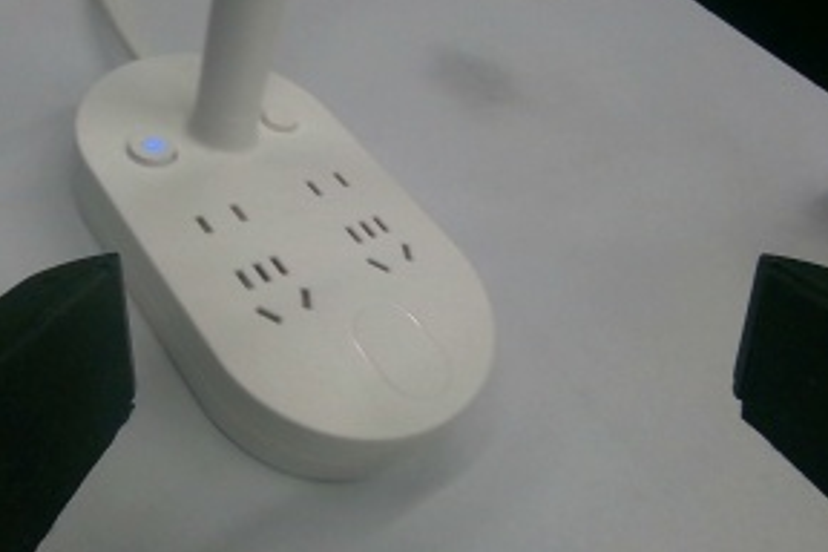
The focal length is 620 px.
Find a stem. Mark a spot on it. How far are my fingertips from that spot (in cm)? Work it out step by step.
Where the fingertips would meet: pixel (433, 268), depth ≈ 11.2 cm
Stem: pixel (248, 18), depth ≈ 18.6 cm
Ahead = object depth - fingertip depth = 18.6 - 11.2 = 7.4 cm
Right of the fingertips ≈ -4.8 cm
Down from the fingertips ≈ -7.1 cm
Total distance = √(ahead² + right² + down²) = √(7.4² + (-4.8)² + (-7.1)²) = 11.3 cm
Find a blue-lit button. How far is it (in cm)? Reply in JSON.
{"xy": [150, 148], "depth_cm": 20.9}
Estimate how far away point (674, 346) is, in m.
0.27
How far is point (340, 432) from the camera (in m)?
0.17
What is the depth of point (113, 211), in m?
0.19
